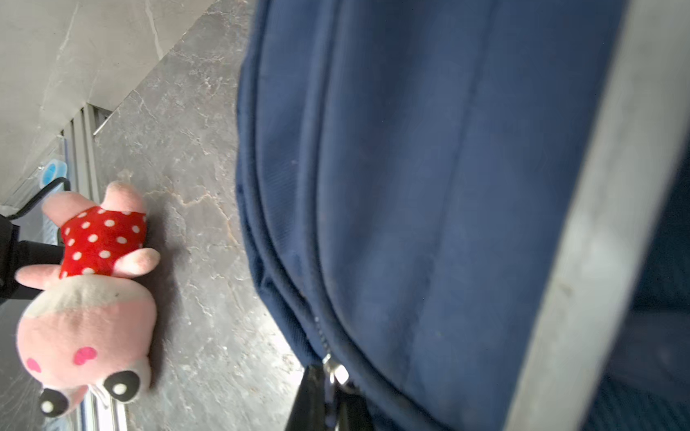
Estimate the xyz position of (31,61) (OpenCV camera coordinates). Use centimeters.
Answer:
(-49.4, -22.8, 41.1)

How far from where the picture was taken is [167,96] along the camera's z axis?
39.1cm

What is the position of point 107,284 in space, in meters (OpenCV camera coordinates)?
(-0.226, 0.061, 0.248)

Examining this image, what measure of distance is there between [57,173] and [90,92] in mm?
154

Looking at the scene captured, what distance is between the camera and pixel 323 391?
76 mm

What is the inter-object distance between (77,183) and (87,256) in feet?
0.828

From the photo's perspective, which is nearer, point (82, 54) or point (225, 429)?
point (225, 429)

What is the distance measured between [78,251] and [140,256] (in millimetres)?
60

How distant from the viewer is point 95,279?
0.814 feet

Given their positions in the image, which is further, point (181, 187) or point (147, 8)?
point (147, 8)

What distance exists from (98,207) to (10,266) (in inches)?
4.57

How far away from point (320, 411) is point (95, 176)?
20.44 inches

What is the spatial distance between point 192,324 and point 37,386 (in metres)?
0.265

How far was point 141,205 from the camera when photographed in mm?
305

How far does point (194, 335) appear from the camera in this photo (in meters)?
0.259

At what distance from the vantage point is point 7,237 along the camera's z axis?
0.283 m

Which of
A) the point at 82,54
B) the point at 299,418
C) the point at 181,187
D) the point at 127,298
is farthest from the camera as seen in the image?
the point at 82,54

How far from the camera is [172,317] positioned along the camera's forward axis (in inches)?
10.82

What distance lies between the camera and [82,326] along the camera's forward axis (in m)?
0.222

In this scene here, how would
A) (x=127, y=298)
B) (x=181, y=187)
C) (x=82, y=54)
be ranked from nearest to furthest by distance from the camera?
(x=127, y=298) → (x=181, y=187) → (x=82, y=54)

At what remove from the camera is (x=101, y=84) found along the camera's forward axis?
1.568 ft

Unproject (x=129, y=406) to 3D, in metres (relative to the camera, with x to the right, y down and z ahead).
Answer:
(-0.219, 0.182, 0.265)
